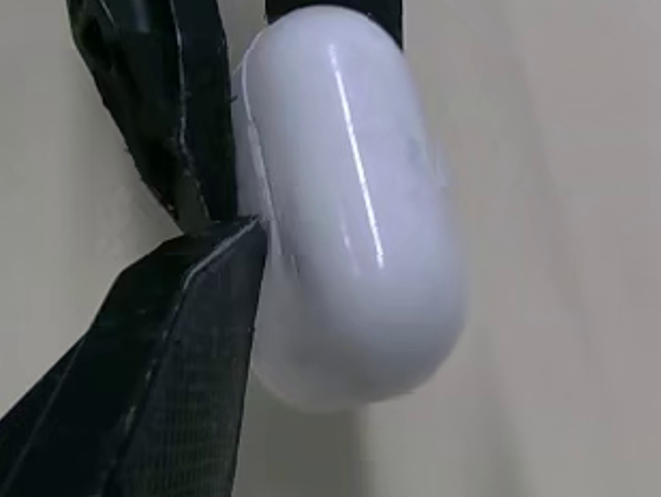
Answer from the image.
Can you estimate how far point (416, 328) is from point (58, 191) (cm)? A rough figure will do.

It's about 14 cm.

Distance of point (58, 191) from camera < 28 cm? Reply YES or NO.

YES

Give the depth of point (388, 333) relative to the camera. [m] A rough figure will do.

It's about 0.10 m away.

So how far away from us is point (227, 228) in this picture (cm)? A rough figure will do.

9 cm from the camera.

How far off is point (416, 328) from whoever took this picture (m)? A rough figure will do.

Maybe 0.10 m.

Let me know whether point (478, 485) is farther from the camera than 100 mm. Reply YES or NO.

YES

